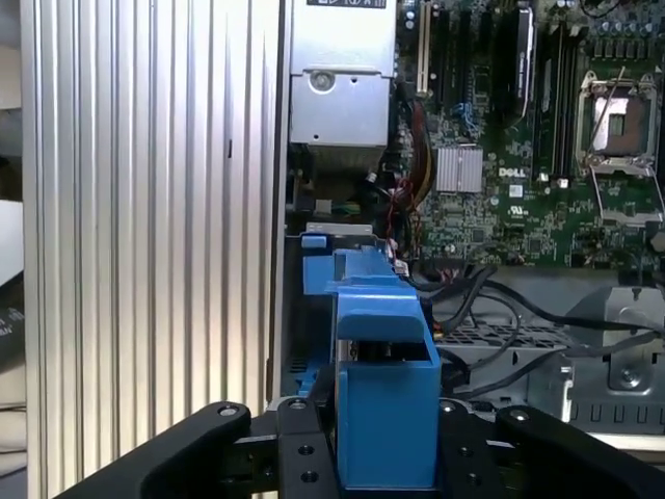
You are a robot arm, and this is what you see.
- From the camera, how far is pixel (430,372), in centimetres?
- Close to 9.5 cm.
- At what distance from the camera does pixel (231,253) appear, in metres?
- About 0.432 m.
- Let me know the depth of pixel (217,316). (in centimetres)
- Roughly 43.4 cm.
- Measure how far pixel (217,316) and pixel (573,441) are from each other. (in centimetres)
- Close to 38.6 cm.
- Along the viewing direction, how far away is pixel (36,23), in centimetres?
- The camera is 42.1 cm from pixel (36,23).
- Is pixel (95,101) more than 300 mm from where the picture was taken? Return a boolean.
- True
